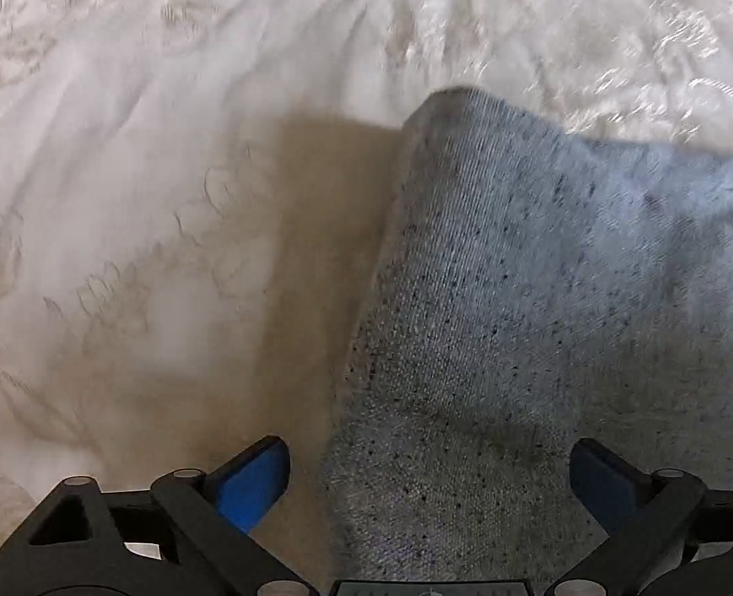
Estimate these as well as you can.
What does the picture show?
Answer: A gripper is above a folded grey speckled cloth lying on shiny cream fabric with a stitched pattern.
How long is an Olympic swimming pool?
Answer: 50 metres
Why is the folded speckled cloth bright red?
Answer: It isn't red; the folded speckled cloth is grey.
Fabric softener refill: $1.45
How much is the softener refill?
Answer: The fabric softener refill costs $1.45.
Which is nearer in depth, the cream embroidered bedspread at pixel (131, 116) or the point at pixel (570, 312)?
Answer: The point at pixel (570, 312)
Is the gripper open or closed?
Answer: It's open.
